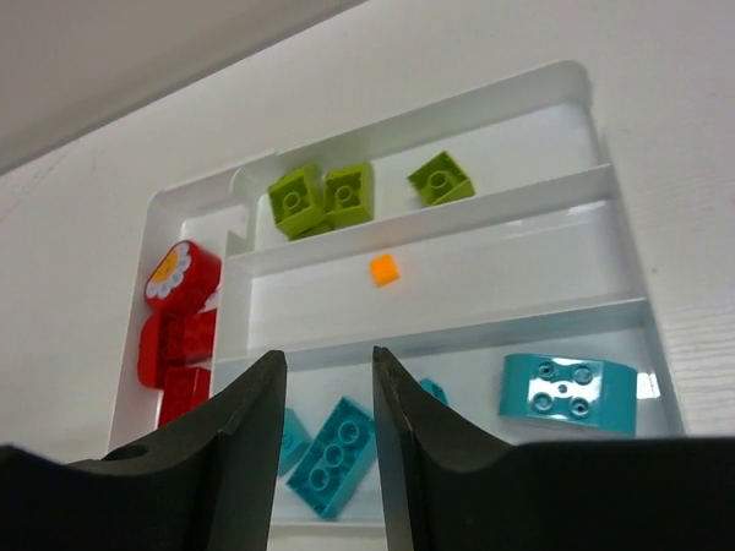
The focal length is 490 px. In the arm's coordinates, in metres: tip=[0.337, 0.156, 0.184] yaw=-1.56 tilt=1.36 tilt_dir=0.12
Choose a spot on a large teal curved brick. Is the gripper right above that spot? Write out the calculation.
Large teal curved brick: pixel (586, 392)
Going straight down, the gripper lands at: (463, 439)
Offset right in the picture ≈ 0.069 m
Offset up in the picture ≈ 0.009 m
Picture right, in the arm's axes = (cos(yaw), sin(yaw)) = (cos(-1.56), sin(-1.56)) = (0.011, -1.000)
Picture up, in the arm's axes = (-sin(yaw), cos(yaw)) = (1.000, 0.011)
Move = offset right × picture right + offset up × picture up = 0.069 × (0.011, -1.000) + 0.009 × (1.000, 0.011) = (0.010, -0.069) m
Goal = tip + move = (0.337, 0.156) + (0.010, -0.069) = (0.347, 0.087) m
Distance to move = √(0.010² + (-0.069)²) = 0.070 m
Lined up (within 0.02 m)? 0.070 ≥ 0.02, so no
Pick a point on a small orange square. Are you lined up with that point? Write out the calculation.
Small orange square: pixel (385, 272)
Going straight down, the gripper lands at: (463, 439)
Offset right in the picture ≈ -0.036 m
Offset up in the picture ≈ 0.110 m
Picture right, in the arm's axes = (cos(yaw), sin(yaw)) = (cos(-1.56), sin(-1.56)) = (0.011, -1.000)
Picture up, in the arm's axes = (-sin(yaw), cos(yaw)) = (1.000, 0.011)
Move = offset right × picture right + offset up × picture up = -0.036 × (0.011, -1.000) + 0.110 × (1.000, 0.011) = (0.110, 0.037) m
Goal = tip + move = (0.337, 0.156) + (0.110, 0.037) = (0.447, 0.193) m
Distance to move = √(0.110² + 0.037²) = 0.116 m
Lined up (within 0.02 m)? 0.116 ≥ 0.02, so no
